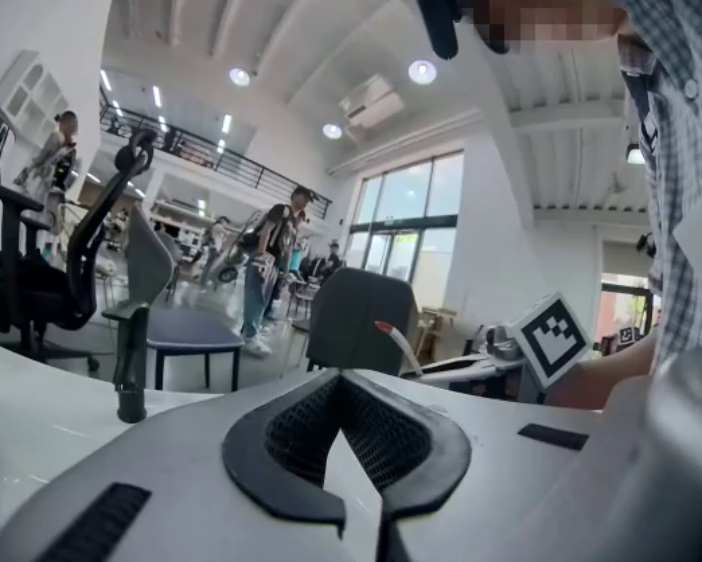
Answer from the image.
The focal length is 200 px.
(1) which is nearer, the spot at pixel (179, 152) or the spot at pixel (478, 322)
Solution: The closer one is the spot at pixel (478, 322).
(2) Distance to the spot at pixel (397, 113) exceeds distance to the spot at pixel (233, 412) by how much? A rough figure will do.
Solution: Close to 4.0 m.
(3) What depth does the camera see the spot at pixel (275, 88) at? A rough figure will do.
Solution: Around 3.9 m.
(4) Distance of the spot at pixel (444, 277) from the lens? A rough figure will do.
Solution: About 3.7 m.
(5) How far from the camera would you say the spot at pixel (453, 283) is? A rough figure will do.
Solution: 3.3 m.
(6) What is the distance between the spot at pixel (275, 88) and the spot at pixel (397, 113), measured point to point? A rough figure will do.
Solution: My estimate is 3.3 m.
